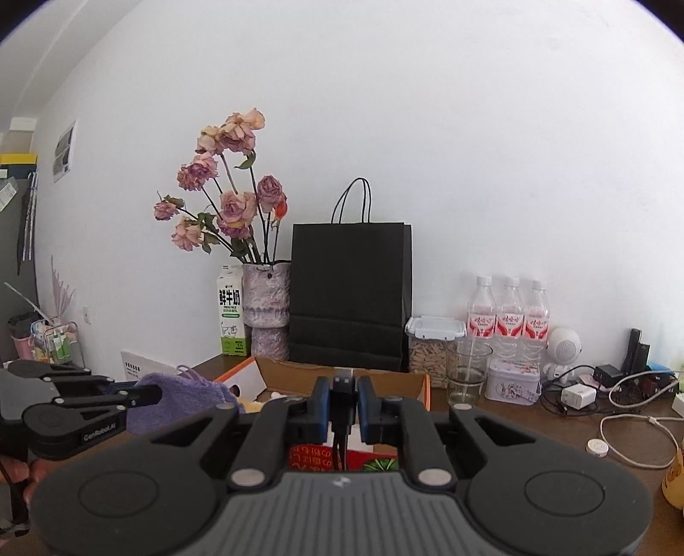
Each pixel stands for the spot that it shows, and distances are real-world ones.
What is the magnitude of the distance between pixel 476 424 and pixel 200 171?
640 millimetres

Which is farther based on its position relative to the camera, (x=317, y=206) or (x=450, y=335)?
(x=317, y=206)

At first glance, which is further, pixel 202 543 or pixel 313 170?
pixel 313 170

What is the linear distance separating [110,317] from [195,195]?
0.789 m

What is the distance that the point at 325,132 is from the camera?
702mm

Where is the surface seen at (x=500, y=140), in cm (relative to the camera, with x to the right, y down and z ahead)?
(34.7, -37.2, 56.7)

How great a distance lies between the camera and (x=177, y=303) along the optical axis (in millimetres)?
981

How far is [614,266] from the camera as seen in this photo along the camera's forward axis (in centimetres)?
52.1

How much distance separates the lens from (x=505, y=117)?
0.550 meters

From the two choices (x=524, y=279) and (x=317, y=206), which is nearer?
(x=524, y=279)

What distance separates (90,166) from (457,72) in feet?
5.467

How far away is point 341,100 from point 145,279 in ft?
3.035

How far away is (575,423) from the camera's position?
1.398 ft

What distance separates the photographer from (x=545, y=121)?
51.6cm

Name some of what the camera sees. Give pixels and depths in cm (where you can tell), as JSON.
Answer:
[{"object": "tin", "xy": [513, 381], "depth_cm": 52.4}, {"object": "glass", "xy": [468, 372]}, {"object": "black plug", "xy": [343, 382], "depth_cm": 12.2}, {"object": "jar", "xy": [434, 349], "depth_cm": 59.6}]

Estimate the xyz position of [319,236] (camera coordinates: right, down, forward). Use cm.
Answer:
(-4.9, -15.1, 65.2)

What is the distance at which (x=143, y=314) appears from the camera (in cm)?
107.2

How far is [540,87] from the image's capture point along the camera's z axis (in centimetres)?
49.6
